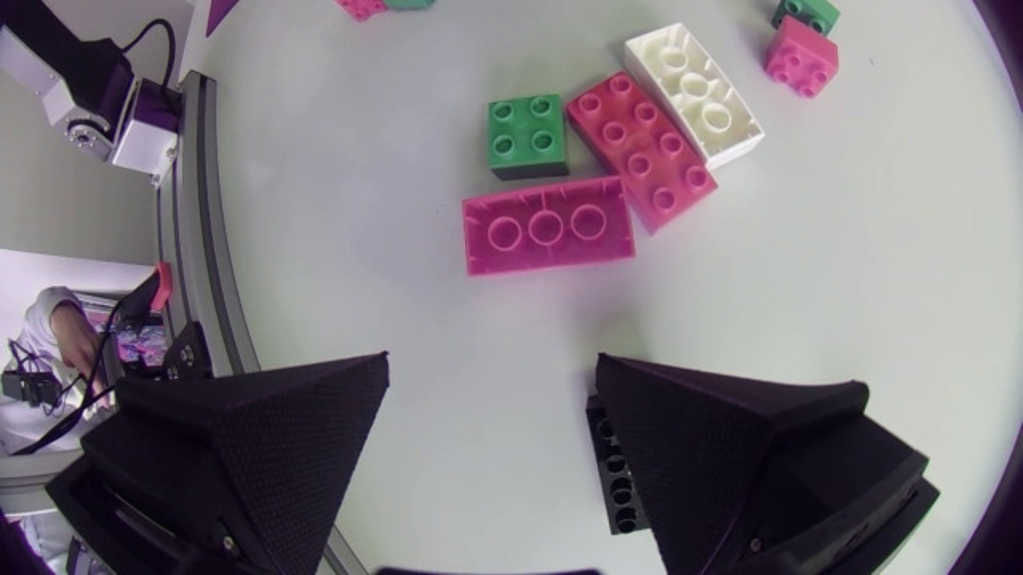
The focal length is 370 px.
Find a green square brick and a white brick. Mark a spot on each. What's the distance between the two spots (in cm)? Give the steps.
Green square brick: at (528, 131), depth ≈ 14.0 cm
White brick: at (694, 93), depth ≈ 12.0 cm
Gap across the image ≈ 7.0 cm
Depth gap = 14.0 − 12.0 = 2.0 cm
Total distance = √(gap across the image² + depth gap²) = √(7.0² + 2.0²) = 7.3 cm
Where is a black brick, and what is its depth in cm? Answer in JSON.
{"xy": [616, 470], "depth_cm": 12.1}
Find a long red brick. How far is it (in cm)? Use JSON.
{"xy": [545, 227], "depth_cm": 13.6}
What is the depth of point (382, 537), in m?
0.170
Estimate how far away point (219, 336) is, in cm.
18.4
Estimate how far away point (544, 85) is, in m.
0.159
